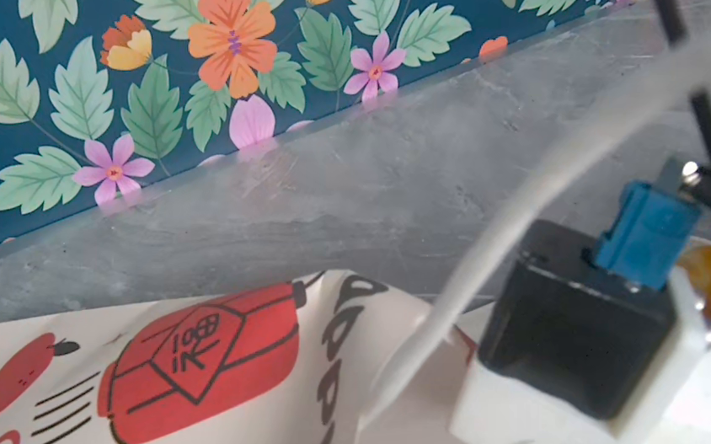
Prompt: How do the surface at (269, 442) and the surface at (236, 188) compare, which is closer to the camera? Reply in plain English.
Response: It's the surface at (269, 442).

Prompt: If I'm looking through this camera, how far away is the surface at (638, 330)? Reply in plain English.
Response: That's 0.099m.

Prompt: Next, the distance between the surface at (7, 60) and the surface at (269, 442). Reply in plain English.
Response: Best guess: 0.373m.

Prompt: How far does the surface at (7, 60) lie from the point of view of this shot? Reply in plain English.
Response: Approximately 0.394m.

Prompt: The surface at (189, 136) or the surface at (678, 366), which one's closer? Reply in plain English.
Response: The surface at (678, 366) sits closer.

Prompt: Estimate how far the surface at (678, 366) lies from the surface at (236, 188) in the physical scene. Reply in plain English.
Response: Close to 0.394m.

